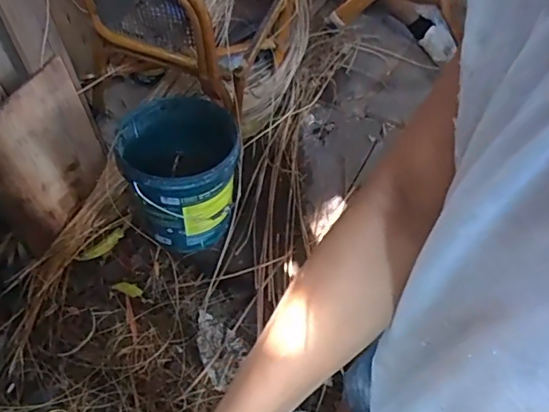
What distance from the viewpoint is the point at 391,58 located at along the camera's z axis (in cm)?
187.1

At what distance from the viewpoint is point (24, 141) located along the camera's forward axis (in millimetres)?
1261

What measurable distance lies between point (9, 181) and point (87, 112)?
1.051 feet

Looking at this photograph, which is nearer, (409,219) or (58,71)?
(409,219)

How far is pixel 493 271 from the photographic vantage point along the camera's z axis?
297 mm

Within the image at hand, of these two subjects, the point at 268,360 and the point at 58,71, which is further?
the point at 58,71

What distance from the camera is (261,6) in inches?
65.01

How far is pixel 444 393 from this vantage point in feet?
1.126

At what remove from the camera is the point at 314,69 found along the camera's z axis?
68.58 inches

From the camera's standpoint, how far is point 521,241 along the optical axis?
267mm

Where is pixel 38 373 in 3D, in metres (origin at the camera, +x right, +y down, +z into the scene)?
(-0.607, 0.429, 1.210)

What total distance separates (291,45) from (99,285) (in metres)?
0.988

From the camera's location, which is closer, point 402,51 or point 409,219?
point 409,219

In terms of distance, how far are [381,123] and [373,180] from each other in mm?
1340

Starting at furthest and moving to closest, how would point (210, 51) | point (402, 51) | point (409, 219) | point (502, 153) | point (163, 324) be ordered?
point (402, 51)
point (163, 324)
point (210, 51)
point (409, 219)
point (502, 153)

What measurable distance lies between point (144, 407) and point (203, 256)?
0.443 meters

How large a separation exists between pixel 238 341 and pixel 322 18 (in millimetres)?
1302

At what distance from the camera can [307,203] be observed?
145.6cm

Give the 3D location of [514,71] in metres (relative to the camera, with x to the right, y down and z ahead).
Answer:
(0.112, -0.064, 0.257)

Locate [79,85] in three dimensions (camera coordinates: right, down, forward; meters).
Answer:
(-0.557, -0.346, 1.372)

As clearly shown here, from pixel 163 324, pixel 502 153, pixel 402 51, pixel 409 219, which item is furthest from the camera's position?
pixel 402 51

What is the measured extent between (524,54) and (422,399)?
0.244 meters

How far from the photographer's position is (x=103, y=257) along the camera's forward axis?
56.74 inches
